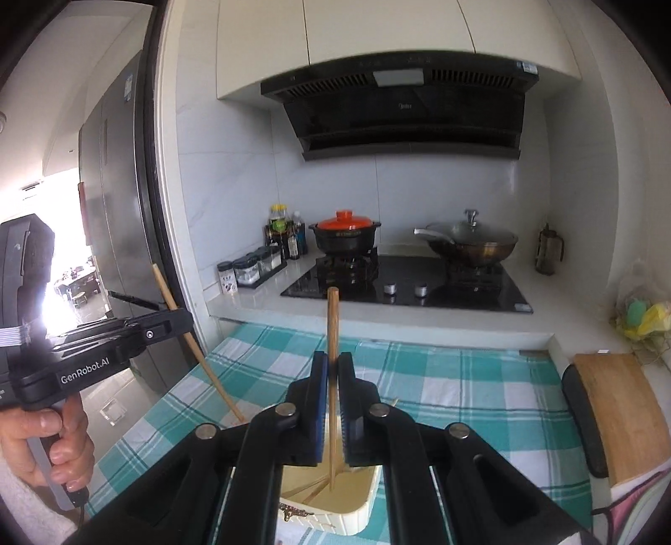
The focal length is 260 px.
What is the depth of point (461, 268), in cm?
71.8
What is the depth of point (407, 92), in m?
0.652
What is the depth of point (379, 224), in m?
0.846
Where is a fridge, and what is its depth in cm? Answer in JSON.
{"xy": [122, 214], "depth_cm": 74.5}
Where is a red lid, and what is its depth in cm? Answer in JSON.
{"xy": [343, 222], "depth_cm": 81.8}
